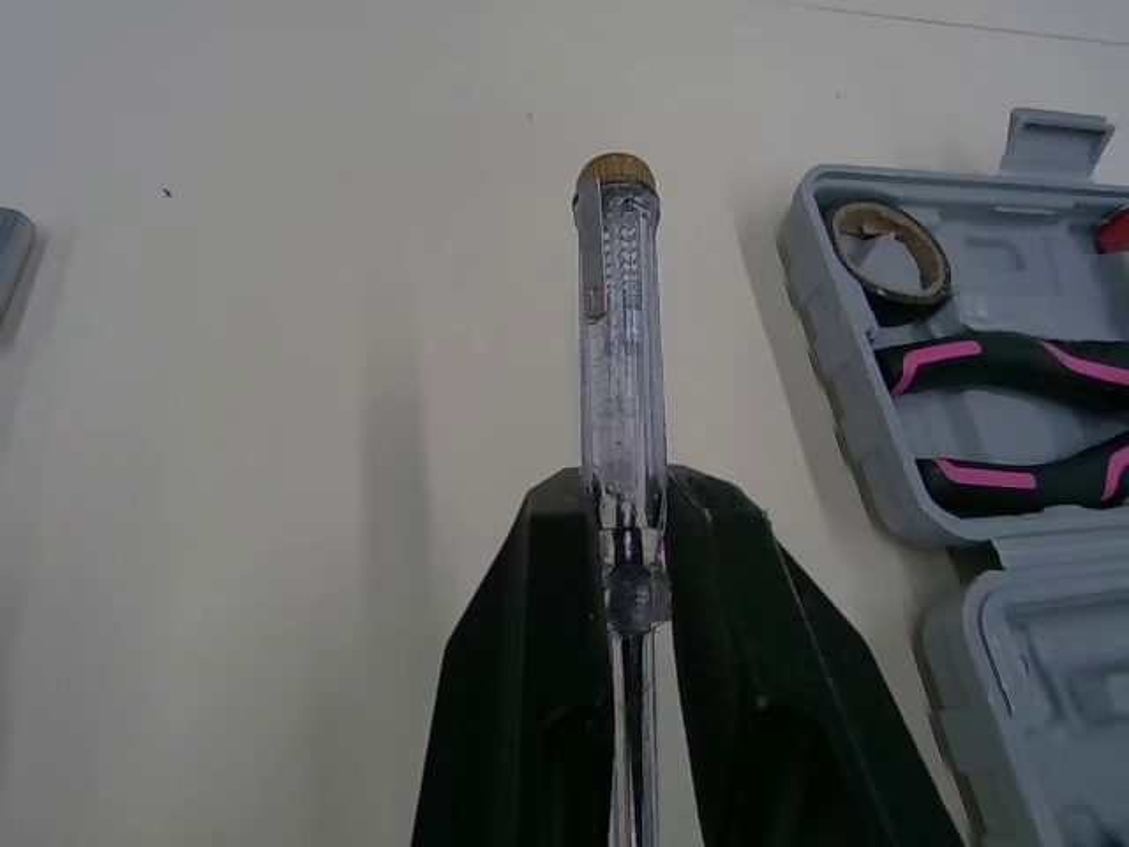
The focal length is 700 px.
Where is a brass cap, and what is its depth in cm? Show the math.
Pixel: (613, 166)
Edges: (583, 169), (652, 171)
Span in pixels = sqrt((652 - 583)^2 + (171 - 169)^2) = 69 px
Physical span: about 1.1 cm
Distance = focal length * physical span / span in pixels = 700 * 1.1 / 69 = 11.2 cm
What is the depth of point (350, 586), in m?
0.152
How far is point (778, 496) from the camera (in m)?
0.179
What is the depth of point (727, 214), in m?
0.225
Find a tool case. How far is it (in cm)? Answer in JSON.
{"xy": [1025, 652], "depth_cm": 16.3}
